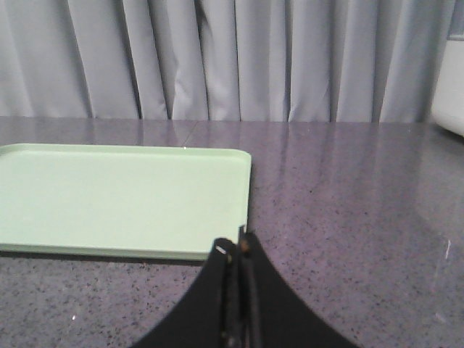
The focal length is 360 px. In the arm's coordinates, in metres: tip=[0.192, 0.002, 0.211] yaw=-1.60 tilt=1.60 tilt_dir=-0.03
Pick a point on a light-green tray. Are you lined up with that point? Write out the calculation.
Light-green tray: at (81, 199)
Going straight down, the gripper lands: below the picture
Gap right in the picture ≈ -0.172 m
Gap up in the picture ≈ 0.259 m
Picture right, in the arm's axes = (cos(yaw), sin(yaw)) = (cos(-1.60), sin(-1.60)) = (-0.029, -1.000)
Picture up, in the arm's axes = (-sin(yaw), cos(yaw)) = (1.000, -0.029)
Move = gap right * picture right + gap up * picture up = -0.172 * (-0.029, -1.000) + 0.259 * (1.000, -0.029) = (0.264, 0.164) m
Target = tip + move = (0.192, 0.002) + (0.264, 0.164) = (0.456, 0.166) m
Distance to move = sqrt(0.264^2 + 0.164^2) = 0.311 m
Lined up (within 0.02 m)? 0.311 >= 0.02, so no
